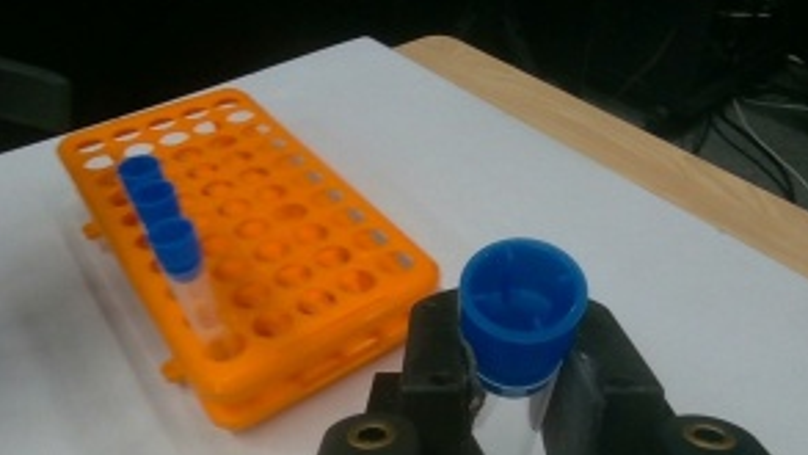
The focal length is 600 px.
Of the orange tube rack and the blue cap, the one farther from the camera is the orange tube rack.
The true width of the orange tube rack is 12.4 cm.
